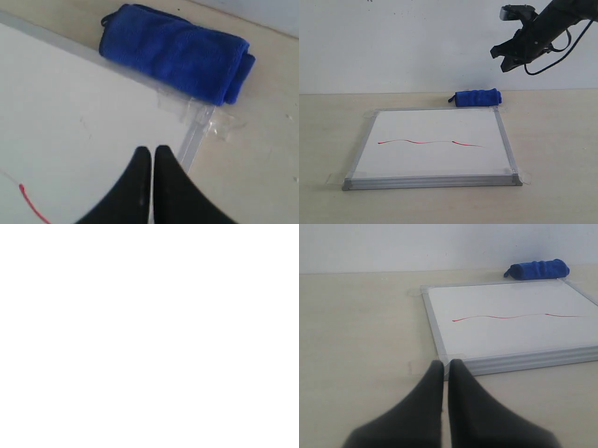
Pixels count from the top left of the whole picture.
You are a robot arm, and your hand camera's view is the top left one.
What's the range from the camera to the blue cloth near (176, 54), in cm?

~28.1 cm

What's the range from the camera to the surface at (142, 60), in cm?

~29.2 cm

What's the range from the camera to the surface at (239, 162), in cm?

~29.0 cm

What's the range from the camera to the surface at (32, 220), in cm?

~30.7 cm

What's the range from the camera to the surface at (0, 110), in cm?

~33.9 cm

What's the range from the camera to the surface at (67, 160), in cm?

~31.4 cm

